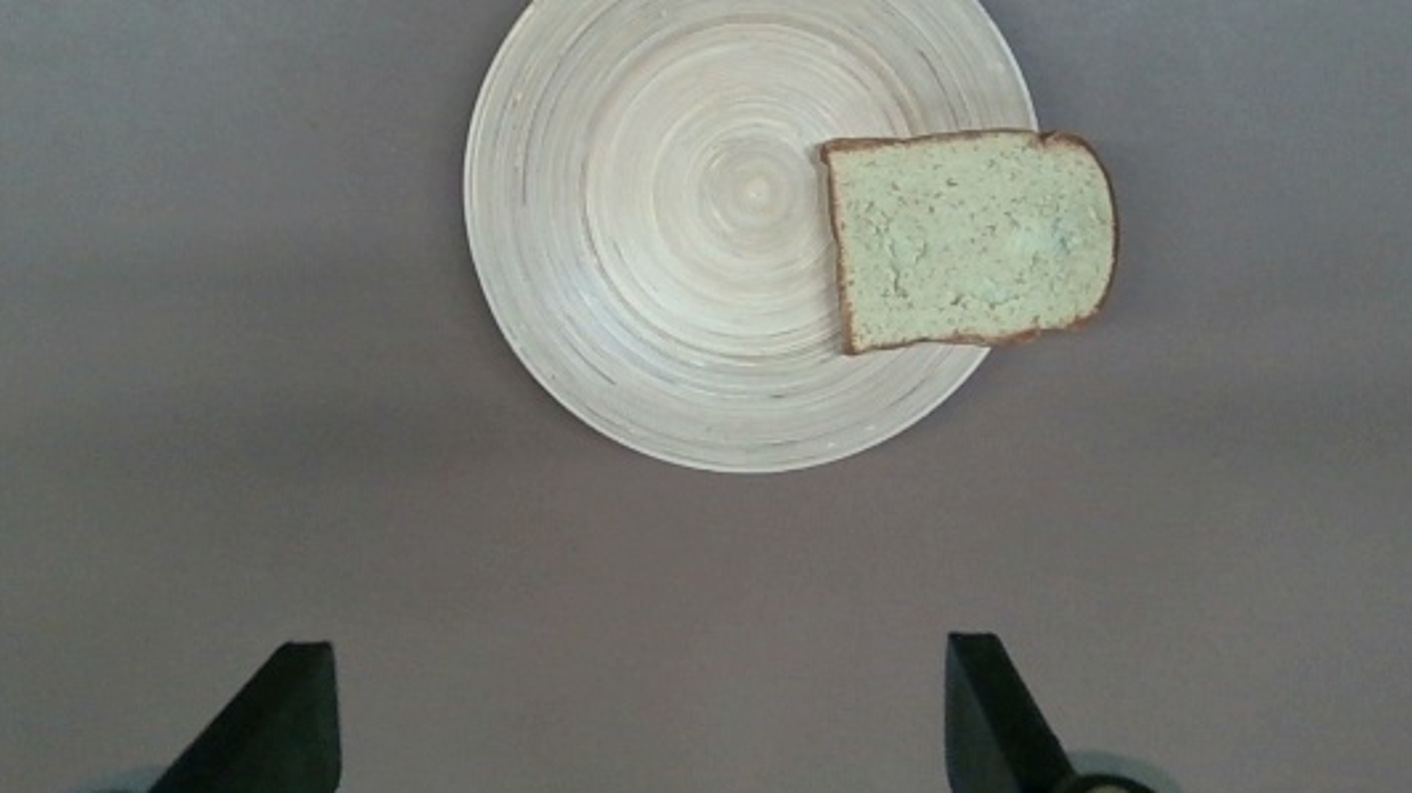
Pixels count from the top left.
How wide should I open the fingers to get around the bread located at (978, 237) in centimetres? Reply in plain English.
The width of the bread located at (978, 237) is 13.9cm.
